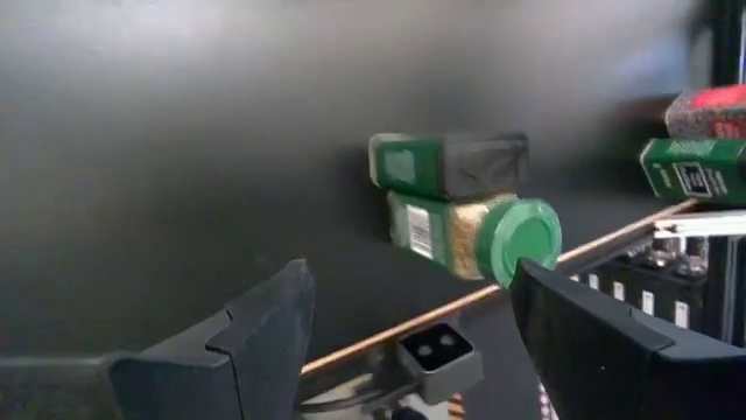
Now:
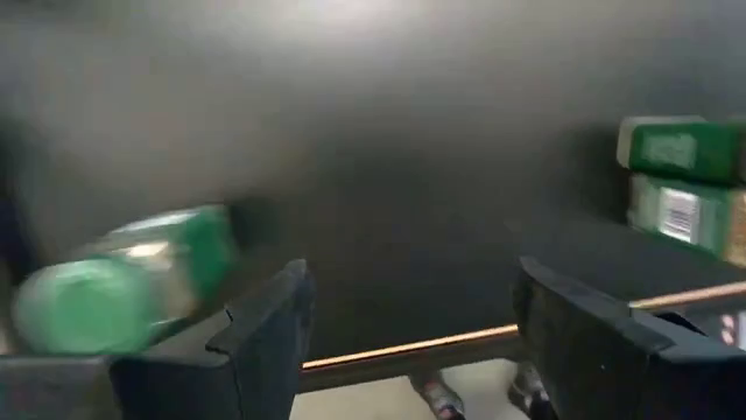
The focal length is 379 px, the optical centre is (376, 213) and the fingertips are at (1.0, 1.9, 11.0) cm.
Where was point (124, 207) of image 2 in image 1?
out of view
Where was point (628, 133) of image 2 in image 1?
[374, 151]
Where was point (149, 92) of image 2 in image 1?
out of view
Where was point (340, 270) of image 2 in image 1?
out of view
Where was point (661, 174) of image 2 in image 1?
[401, 191]
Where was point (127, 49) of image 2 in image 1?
out of view
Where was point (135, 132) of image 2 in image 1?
out of view
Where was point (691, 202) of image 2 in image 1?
[424, 217]
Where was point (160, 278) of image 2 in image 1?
out of view
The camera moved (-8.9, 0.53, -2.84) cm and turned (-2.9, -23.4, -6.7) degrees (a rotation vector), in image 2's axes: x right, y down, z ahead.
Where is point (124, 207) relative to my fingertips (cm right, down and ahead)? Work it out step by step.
Same point in image 1: out of view, so can't triangulate
Estimated depth ~ 25.6 cm
Right of the camera ~ -17.3 cm
Down from the camera ~ -0.5 cm
Offset = (right, down, depth) - fingertips = (-17.3, -0.5, 25.6) - (1.0, 1.9, 11.0) = (-18.3, -2.4, 14.6) cm
Would the fingertips close on that exact spot? no
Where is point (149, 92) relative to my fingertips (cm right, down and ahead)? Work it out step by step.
Same point in image 1: out of view, so can't triangulate
Estimated depth ~ 23.7 cm
Right of the camera ~ -14.4 cm
Down from the camera ~ -7.7 cm
Offset = (right, down, depth) - fingertips = (-14.4, -7.7, 23.7) - (1.0, 1.9, 11.0) = (-15.4, -9.6, 12.7) cm
Would the fingertips close on that exact spot? no
